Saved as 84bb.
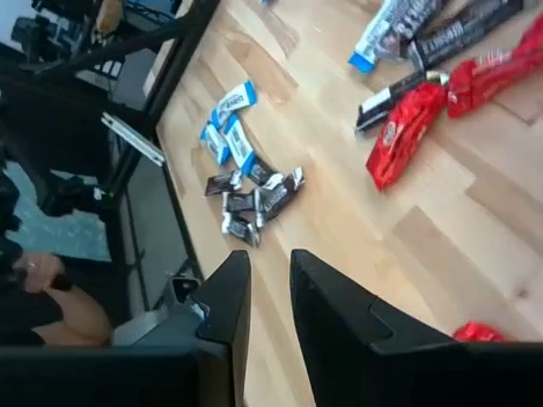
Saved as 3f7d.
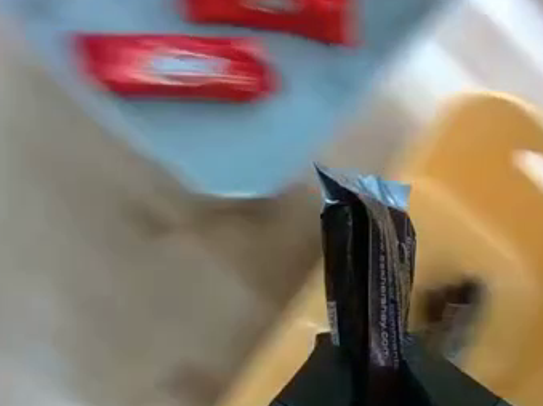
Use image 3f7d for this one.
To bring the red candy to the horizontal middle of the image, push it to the right.
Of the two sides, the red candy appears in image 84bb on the right.
